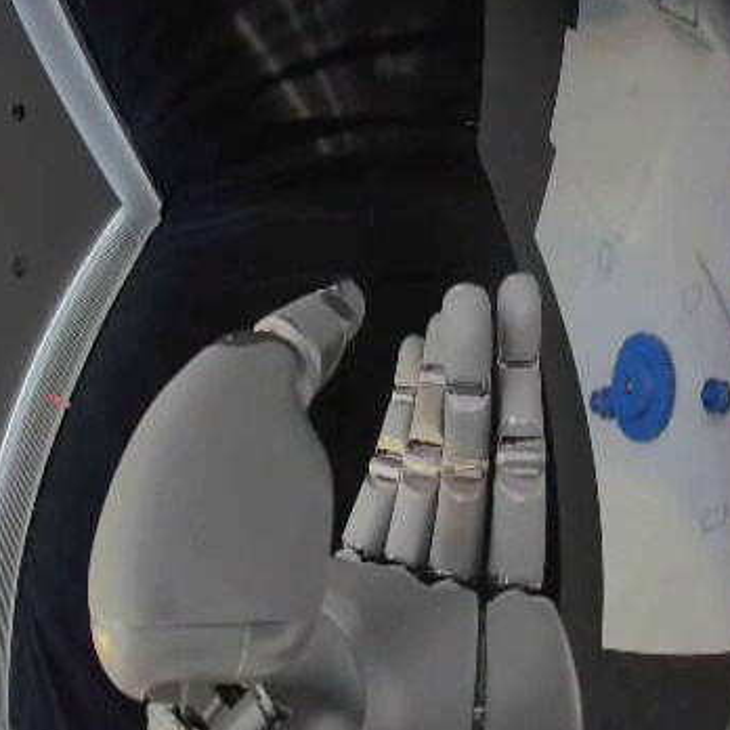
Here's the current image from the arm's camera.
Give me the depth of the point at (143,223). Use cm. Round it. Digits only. 120
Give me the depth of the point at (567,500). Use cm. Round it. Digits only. 25
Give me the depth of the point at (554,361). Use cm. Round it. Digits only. 31
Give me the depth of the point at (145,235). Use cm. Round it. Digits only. 123
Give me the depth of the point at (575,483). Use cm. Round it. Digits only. 24
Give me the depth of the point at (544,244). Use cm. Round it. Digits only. 33
